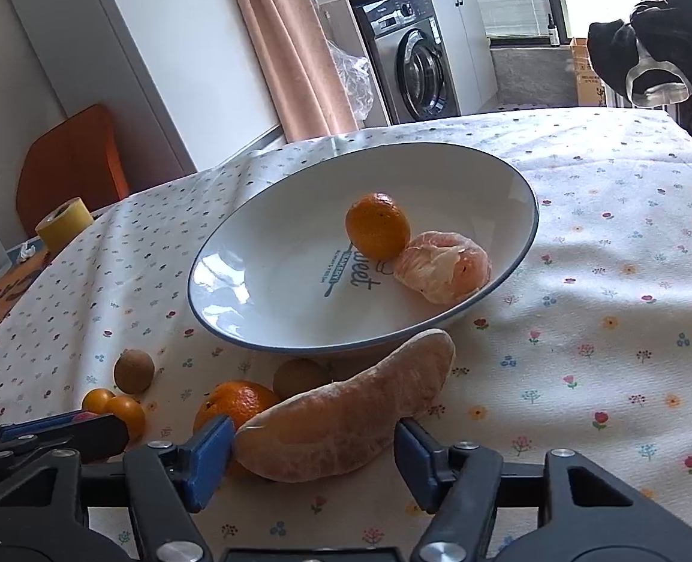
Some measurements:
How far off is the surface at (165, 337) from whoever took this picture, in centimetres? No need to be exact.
Somewhere near 28 cm.

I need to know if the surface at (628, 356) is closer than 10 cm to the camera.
No.

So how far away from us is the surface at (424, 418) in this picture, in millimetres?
Around 179 mm.

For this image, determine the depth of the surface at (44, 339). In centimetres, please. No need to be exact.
About 34 cm.

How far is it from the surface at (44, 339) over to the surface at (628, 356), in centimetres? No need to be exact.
Around 44 cm, point to point.

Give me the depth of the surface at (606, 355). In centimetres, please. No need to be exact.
It's roughly 18 cm from the lens.

